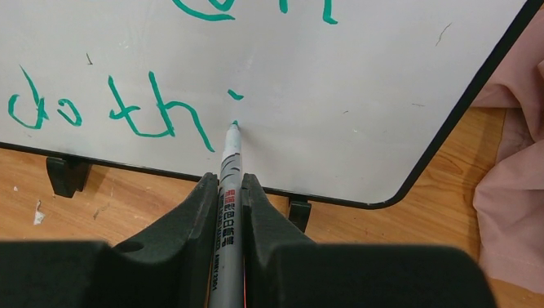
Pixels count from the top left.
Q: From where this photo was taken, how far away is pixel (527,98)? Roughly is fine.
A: 241 mm.
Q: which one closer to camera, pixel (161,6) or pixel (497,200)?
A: Pixel (161,6).
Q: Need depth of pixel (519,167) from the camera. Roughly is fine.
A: 241 mm.
